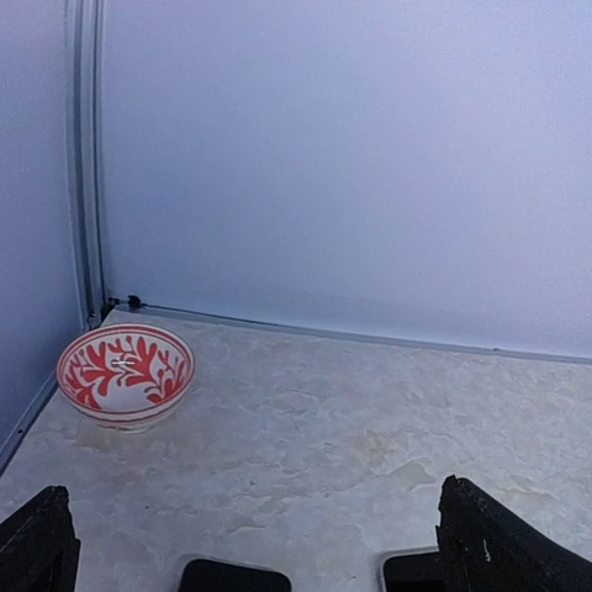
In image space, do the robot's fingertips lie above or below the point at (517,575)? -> above
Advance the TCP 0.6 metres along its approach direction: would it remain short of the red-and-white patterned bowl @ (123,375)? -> no
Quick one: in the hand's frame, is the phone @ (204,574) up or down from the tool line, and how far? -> down by 0.177 metres
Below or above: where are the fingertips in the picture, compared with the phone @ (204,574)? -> above
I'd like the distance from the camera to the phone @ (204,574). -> ~0.239 metres
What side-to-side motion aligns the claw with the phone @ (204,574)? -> left by 0.031 metres
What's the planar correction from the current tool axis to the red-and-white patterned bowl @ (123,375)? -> left by 0.116 metres and down by 0.147 metres
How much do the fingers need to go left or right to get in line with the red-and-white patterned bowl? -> left by 0.116 metres
